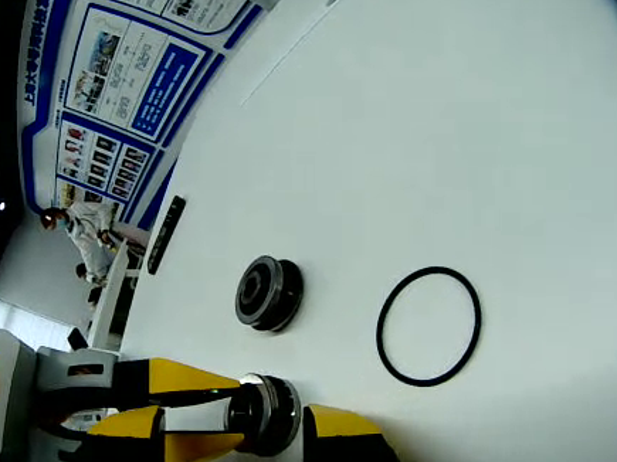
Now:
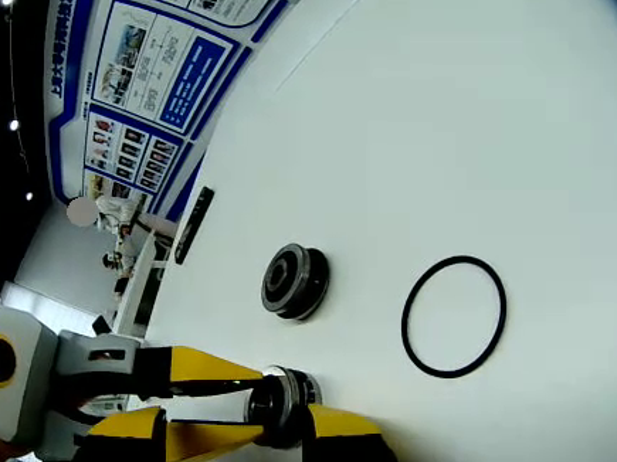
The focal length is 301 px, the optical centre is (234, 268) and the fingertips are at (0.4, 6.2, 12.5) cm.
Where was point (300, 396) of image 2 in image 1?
[278, 402]
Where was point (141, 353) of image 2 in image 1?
[119, 367]
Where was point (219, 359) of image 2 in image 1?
[196, 369]
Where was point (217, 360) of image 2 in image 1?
[195, 371]
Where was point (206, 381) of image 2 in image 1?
[184, 392]
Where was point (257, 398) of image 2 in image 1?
[236, 406]
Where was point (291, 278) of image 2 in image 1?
[265, 290]
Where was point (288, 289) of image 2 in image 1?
[262, 302]
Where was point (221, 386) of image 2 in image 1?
[200, 396]
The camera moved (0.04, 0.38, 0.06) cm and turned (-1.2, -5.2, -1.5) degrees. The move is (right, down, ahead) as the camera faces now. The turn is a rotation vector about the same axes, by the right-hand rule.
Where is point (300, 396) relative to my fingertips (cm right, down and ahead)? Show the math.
Match in image 1: (278, 402)
Lens distortion: small
Without the rotation = (278, 402) rotated by (1.2, 5.2, 1.5) degrees = (302, 398)
Parallax in x = 302 - 300 = 2 px, too small to triangulate
Depth by eye ≈ 12.5 cm
Right of the camera ≈ 3.0 cm
Down from the camera ≈ 5.8 cm
From the fingertips = (right, down, depth) - fingertips = (3.0, 5.8, 12.5) - (0.4, 6.2, 12.5) = (2.6, -0.4, 0.0) cm
Between the fingers? maybe
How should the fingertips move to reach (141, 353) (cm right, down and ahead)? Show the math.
Match in image 1: (119, 367)
Lens distortion: too large to triangulate
Depth by eye ≈ 15.5 cm
Right of the camera ≈ -5.1 cm
Down from the camera ≈ 4.7 cm
From the fingertips = (right, down, depth) - fingertips = (-5.1, 4.7, 15.5) - (0.4, 6.2, 12.5) = (-5.5, -1.5, 3.0) cm
Between the fingers? no
